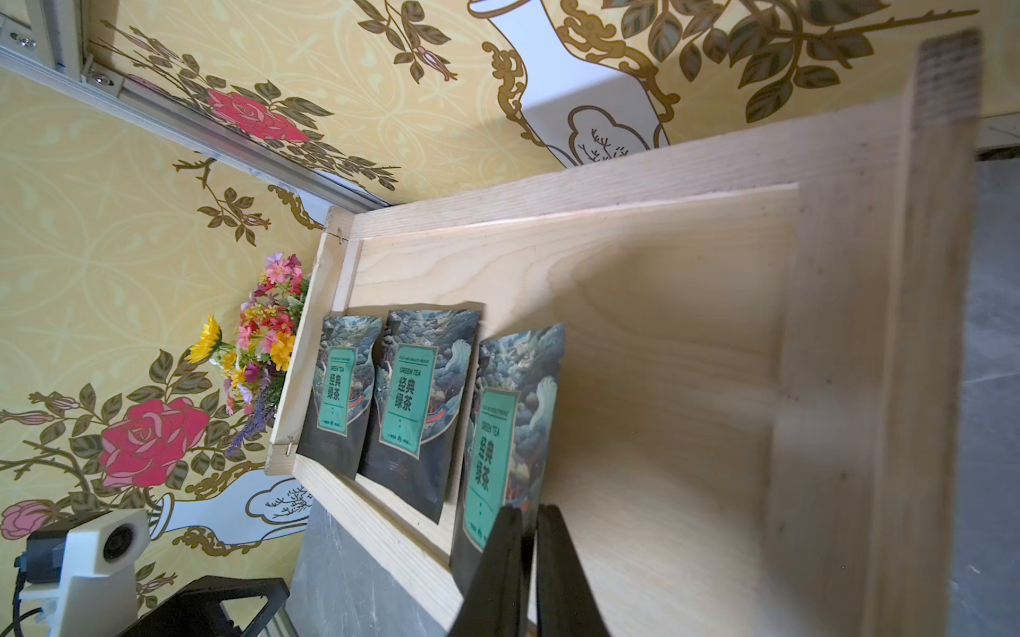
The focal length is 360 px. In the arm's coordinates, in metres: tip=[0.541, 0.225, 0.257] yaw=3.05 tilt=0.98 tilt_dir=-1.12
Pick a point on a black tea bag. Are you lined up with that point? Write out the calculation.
Black tea bag: at (331, 443)
Where the gripper would land if lowered straight down: (525, 524)
Error right in the picture ~ -0.177 m
Error up in the picture ~ 0.020 m
Picture right, in the arm's axes = (cos(yaw), sin(yaw)) = (cos(3.05), sin(3.05)) = (-0.996, 0.091)
Picture up, in the arm's axes = (-sin(yaw), cos(yaw)) = (-0.091, -0.996)
Move = error right * picture right + error up * picture up = -0.177 * (-0.996, 0.091) + 0.020 * (-0.091, -0.996) = (0.174, -0.036) m
Goal = tip + move = (0.541, 0.225) + (0.174, -0.036) = (0.715, 0.189) m
Length of the move = sqrt(0.174**2 + (-0.036)**2) = 0.178 m
Lined up (within 0.02 m)? 0.178 >= 0.02, so no
